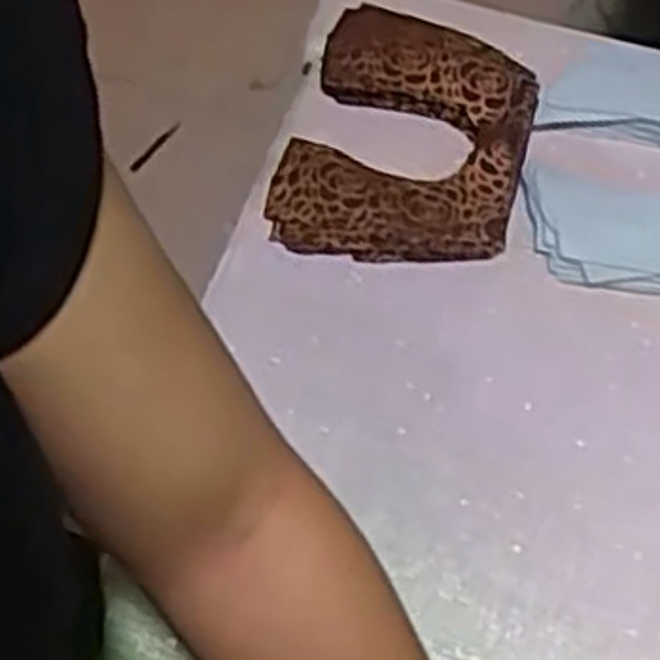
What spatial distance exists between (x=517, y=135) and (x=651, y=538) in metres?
0.245

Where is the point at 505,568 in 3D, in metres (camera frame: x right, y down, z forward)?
(0.089, 0.120, 0.616)

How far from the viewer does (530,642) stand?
0.597 metres

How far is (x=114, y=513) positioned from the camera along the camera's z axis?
1.197 feet

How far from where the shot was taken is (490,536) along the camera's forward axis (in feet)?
2.051

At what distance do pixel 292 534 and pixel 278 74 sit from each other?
1366 mm

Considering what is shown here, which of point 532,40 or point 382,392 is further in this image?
point 532,40

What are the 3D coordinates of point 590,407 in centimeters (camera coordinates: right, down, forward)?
(14.1, 4.2, 65.5)

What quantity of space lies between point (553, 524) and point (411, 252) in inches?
6.79

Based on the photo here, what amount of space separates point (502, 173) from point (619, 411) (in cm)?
15.2

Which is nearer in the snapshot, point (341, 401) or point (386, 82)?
point (341, 401)

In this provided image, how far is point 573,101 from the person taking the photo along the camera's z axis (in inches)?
28.07

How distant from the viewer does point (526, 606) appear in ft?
1.988

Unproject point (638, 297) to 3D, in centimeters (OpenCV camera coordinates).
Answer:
(17.3, -1.8, 67.5)

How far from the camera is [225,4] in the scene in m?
1.817

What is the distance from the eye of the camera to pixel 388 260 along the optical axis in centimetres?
69.6

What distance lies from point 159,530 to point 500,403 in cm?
31.9

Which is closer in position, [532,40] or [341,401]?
[341,401]

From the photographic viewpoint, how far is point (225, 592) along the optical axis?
0.400 metres

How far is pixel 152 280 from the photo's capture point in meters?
0.340

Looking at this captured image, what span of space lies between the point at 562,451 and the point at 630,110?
0.691 feet
